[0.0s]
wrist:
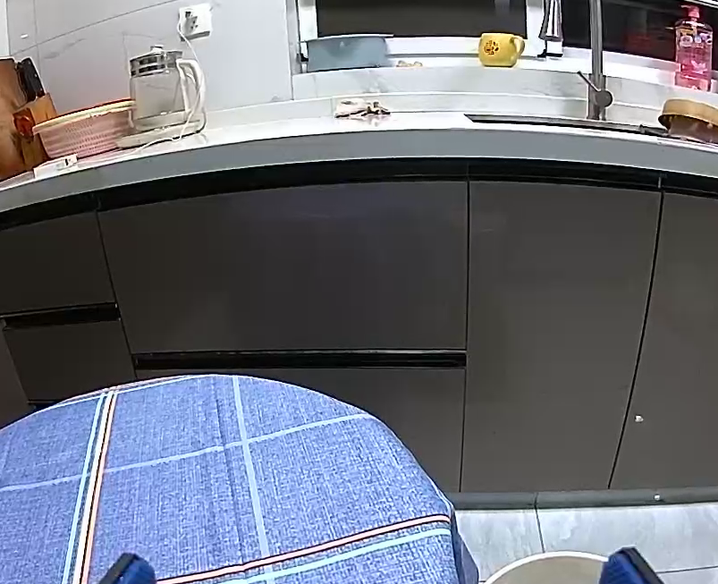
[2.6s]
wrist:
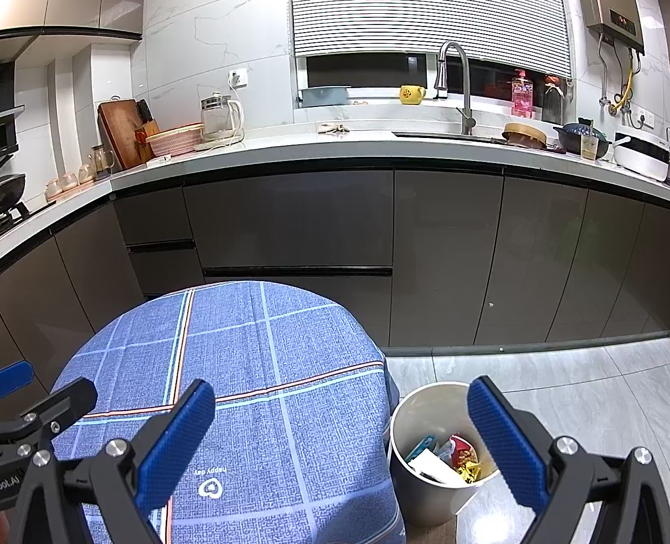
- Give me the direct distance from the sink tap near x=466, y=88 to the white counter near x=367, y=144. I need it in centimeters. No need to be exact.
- 70 centimetres.
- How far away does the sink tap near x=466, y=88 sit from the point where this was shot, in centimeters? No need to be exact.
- 109 centimetres.
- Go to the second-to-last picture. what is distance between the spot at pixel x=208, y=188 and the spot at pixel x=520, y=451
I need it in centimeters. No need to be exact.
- 79 centimetres.
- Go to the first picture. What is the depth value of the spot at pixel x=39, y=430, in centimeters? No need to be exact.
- 53 centimetres.
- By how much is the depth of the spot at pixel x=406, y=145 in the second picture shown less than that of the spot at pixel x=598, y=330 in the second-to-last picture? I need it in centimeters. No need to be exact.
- 13 centimetres.
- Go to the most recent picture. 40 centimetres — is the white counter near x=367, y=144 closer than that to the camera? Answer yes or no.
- No.
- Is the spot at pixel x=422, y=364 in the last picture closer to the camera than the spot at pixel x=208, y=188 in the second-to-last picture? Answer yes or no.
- No.
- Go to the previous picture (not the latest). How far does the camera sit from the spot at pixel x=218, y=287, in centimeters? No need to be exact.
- 99 centimetres.
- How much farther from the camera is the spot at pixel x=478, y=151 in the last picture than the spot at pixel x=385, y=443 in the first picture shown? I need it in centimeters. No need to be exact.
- 30 centimetres.
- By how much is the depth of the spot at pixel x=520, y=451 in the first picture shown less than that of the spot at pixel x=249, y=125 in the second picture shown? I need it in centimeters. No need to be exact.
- 29 centimetres.
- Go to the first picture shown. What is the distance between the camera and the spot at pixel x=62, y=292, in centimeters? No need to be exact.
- 104 centimetres.
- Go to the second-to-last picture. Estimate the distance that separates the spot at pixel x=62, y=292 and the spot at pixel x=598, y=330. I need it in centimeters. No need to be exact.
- 106 centimetres.
